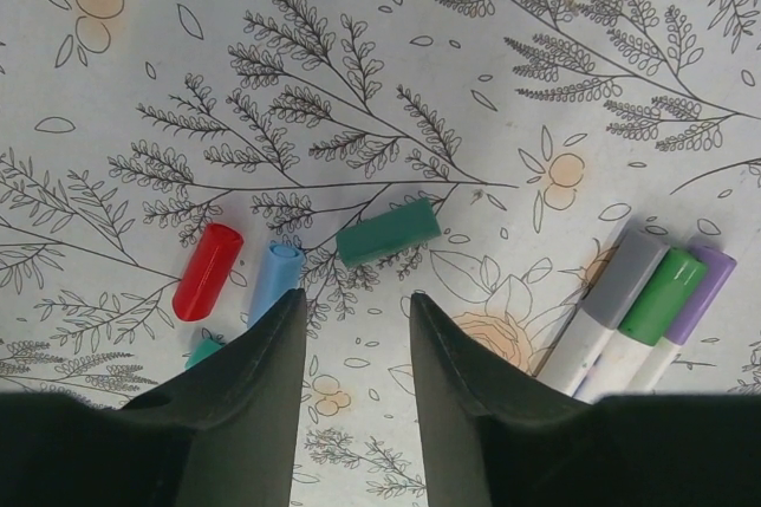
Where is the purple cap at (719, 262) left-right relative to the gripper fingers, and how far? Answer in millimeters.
Right by 107 mm

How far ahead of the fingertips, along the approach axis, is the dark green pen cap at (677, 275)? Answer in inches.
0.3 in

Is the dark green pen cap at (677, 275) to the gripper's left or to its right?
Right

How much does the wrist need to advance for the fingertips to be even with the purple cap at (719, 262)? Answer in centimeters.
1.1 cm

